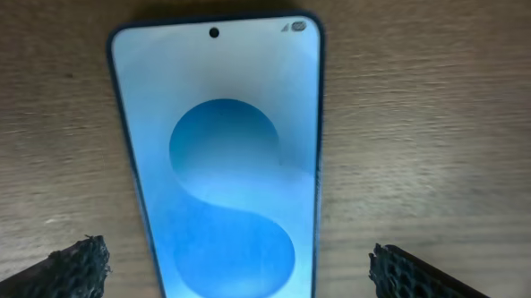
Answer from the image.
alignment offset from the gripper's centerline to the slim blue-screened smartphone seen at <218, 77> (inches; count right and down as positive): [-0.3, -2.0]
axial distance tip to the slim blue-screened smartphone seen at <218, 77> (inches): 1.3
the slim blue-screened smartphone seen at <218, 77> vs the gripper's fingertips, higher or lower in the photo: higher
